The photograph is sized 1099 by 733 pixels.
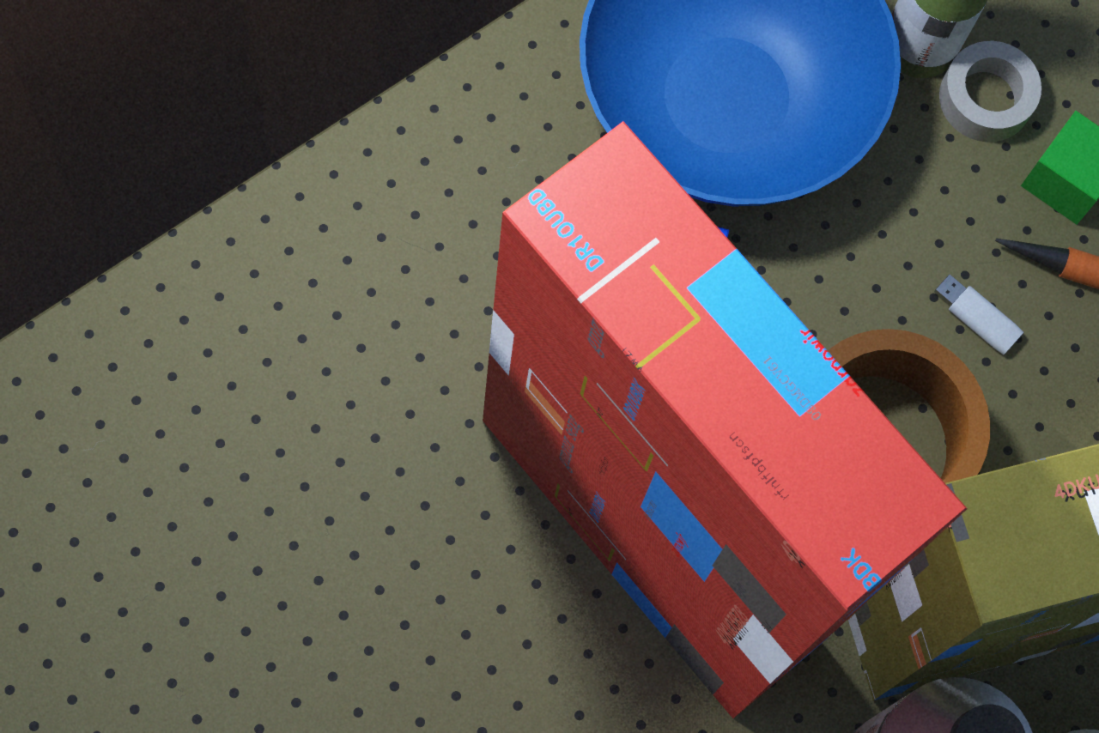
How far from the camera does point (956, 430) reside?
3.590 ft

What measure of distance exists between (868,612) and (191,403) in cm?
36.0

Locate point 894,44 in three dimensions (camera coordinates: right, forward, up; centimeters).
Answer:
(18.1, 112.0, 16.9)

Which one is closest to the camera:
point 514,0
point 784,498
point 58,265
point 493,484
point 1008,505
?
point 784,498

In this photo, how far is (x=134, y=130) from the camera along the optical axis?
1437 mm

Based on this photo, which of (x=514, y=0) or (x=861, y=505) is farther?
(x=514, y=0)

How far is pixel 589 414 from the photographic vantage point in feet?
2.980

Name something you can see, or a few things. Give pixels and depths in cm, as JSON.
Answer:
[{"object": "box", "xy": [694, 423], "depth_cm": 79.6}, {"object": "block", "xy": [1069, 170], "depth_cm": 112.6}]

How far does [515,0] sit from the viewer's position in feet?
5.524

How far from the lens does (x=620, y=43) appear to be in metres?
1.150

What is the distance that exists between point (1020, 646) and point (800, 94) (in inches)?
13.13

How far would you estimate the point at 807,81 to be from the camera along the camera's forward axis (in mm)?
1166

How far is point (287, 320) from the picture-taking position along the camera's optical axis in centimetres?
111.7

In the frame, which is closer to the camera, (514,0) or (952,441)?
(952,441)

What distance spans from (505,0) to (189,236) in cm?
60.5

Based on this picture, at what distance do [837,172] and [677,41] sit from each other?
13.2 centimetres

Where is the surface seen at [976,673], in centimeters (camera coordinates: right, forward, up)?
(21.7, 108.3, -15.6)

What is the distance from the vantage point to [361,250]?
113.1cm
